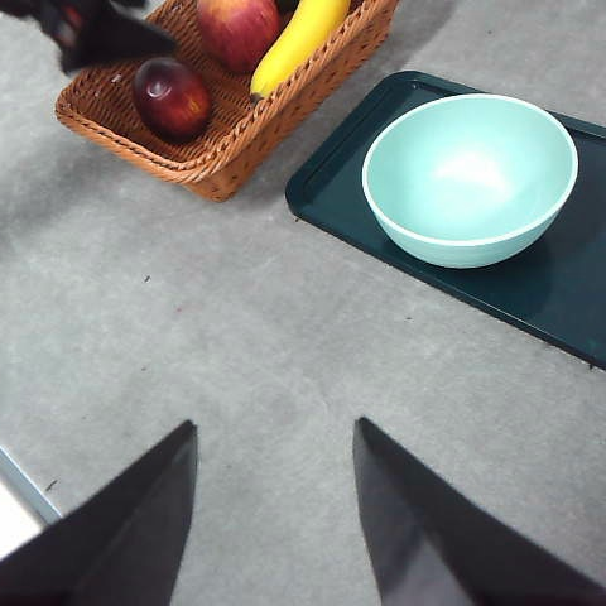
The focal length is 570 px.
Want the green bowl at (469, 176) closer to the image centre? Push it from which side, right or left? right
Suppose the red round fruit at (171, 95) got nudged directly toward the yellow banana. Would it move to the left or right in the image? right
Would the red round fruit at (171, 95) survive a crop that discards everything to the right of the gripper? yes
